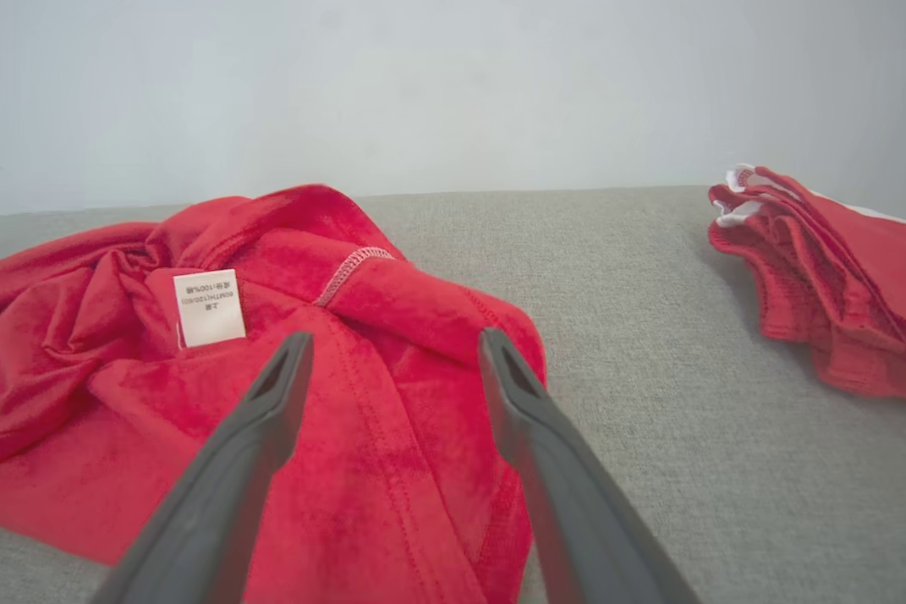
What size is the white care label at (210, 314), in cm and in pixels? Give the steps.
Physical size ~ 3.2 cm
Edge pixels: (203, 273), (215, 342)
Size in pixels = sqrt((215 - 203)**2 + (342 - 273)**2) = 70 px
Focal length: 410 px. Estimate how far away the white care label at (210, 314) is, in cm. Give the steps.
Distance from the camera = focal length * physical size / size in pixels = 410 * 3.2 / 70 = 18.7 cm
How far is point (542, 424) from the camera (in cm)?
7.8
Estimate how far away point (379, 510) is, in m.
0.155
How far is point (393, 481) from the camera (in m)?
0.162
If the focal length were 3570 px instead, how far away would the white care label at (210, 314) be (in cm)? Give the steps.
Distance from the camera = focal length * physical size / size in pixels = 3570 * 3.2 / 70 = 163.2 cm
